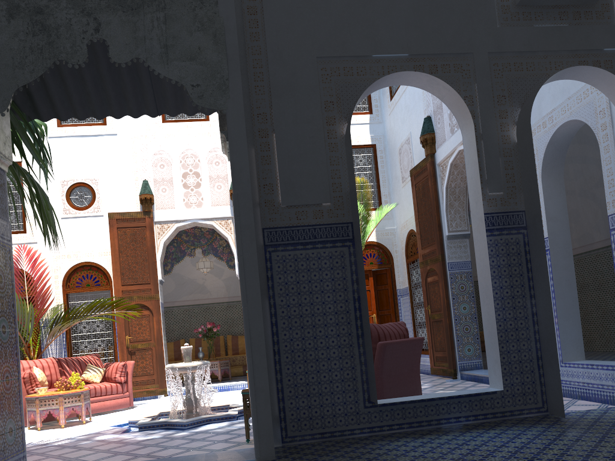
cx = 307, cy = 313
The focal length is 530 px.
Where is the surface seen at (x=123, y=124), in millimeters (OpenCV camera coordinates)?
(-2521, -2591, 7206)

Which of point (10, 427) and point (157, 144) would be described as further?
point (157, 144)

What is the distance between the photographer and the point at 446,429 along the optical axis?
105 inches

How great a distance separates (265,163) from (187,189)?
486cm

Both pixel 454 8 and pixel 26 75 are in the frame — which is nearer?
pixel 26 75

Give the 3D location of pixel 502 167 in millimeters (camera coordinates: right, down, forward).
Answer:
(1064, -798, 2864)

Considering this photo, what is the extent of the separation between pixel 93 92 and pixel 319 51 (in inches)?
55.8

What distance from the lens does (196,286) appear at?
9.47 m

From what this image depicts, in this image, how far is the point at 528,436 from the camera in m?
2.32

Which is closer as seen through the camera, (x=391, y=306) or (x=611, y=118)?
(x=611, y=118)

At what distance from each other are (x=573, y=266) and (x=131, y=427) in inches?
151

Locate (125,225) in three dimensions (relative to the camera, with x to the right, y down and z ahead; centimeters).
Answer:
(-243, -117, 704)

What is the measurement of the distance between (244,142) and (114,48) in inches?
27.9

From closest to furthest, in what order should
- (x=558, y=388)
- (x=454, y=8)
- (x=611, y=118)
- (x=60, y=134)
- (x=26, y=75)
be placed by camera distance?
1. (x=26, y=75)
2. (x=558, y=388)
3. (x=454, y=8)
4. (x=611, y=118)
5. (x=60, y=134)

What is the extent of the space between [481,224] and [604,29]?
4.65ft

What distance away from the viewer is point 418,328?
703 cm

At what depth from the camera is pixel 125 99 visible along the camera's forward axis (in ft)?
10.7

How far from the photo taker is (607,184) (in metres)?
3.24

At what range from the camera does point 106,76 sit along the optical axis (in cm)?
310

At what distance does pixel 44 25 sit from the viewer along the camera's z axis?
2334 mm

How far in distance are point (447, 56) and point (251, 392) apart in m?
2.09

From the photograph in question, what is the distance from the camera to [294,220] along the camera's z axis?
2709 mm

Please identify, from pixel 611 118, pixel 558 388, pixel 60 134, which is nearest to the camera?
pixel 558 388
